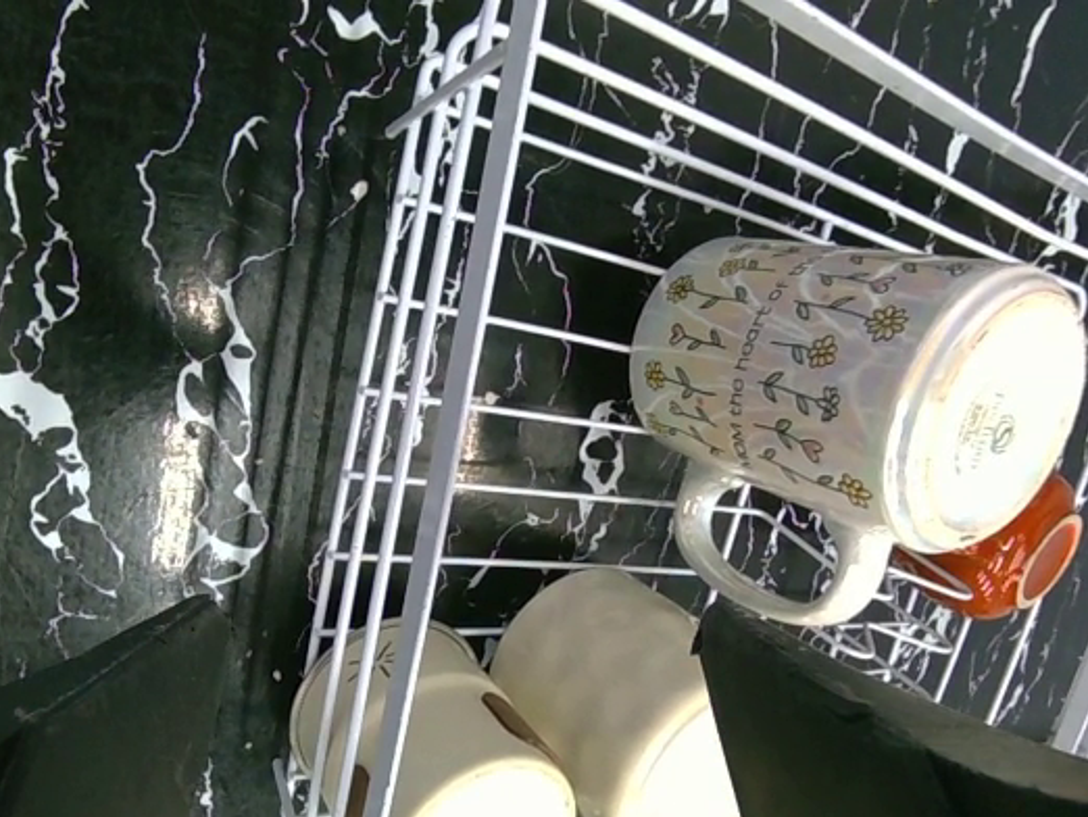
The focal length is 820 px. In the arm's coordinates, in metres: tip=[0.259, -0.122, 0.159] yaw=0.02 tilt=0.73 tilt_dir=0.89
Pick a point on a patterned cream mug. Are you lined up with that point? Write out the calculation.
Patterned cream mug: pixel (888, 390)
Spot straight below the gripper: (248, 438)
Error right in the image: about 0.137 m
Error up in the image: about 0.027 m
Image right, in the arm's axes = (cos(yaw), sin(yaw)) = (cos(0.02), sin(0.02)) = (1.000, 0.020)
Image up, in the arm's axes = (-sin(yaw), cos(yaw)) = (-0.020, 1.000)
Move = error right * image right + error up * image up = 0.137 * (1.000, 0.020) + 0.027 * (-0.020, 1.000) = (0.136, 0.030) m
New position = tip + move = (0.259, -0.122) + (0.136, 0.030) = (0.395, -0.092) m
Length of the move = sqrt(0.136^2 + 0.030^2) = 0.139 m
Lined up (within 0.02 m)? 0.139 >= 0.02, so no
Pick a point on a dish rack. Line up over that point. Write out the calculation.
Dish rack: pixel (520, 115)
Spot straight below the gripper: (248, 438)
Error right in the image: about 0.030 m
Error up in the image: about 0.088 m
Image right, in the arm's axes = (cos(yaw), sin(yaw)) = (cos(0.02), sin(0.02)) = (1.000, 0.020)
Image up, in the arm's axes = (-sin(yaw), cos(yaw)) = (-0.020, 1.000)
Move = error right * image right + error up * image up = 0.030 * (1.000, 0.020) + 0.088 * (-0.020, 1.000) = (0.028, 0.089) m
New position = tip + move = (0.259, -0.122) + (0.028, 0.089) = (0.287, -0.033) m
Length of the move = sqrt(0.028^2 + 0.089^2) = 0.093 m
Already lined up (within 0.02 m)? 0.093 >= 0.02, so no
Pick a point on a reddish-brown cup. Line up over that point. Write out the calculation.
Reddish-brown cup: pixel (1009, 567)
Spot straight below the gripper: (248, 438)
Error right in the image: about 0.315 m
Error up in the image: about -0.075 m
Image right, in the arm's axes = (cos(yaw), sin(yaw)) = (cos(0.02), sin(0.02)) = (1.000, 0.020)
Image up, in the arm's axes = (-sin(yaw), cos(yaw)) = (-0.020, 1.000)
Move = error right * image right + error up * image up = 0.315 * (1.000, 0.020) + (-0.075) * (-0.020, 1.000) = (0.317, -0.069) m
New position = tip + move = (0.259, -0.122) + (0.317, -0.069) = (0.576, -0.191) m
Length of the move = sqrt(0.317^2 + (-0.069)^2) = 0.324 m
Already lined up (within 0.02 m)? 0.324 >= 0.02, so no
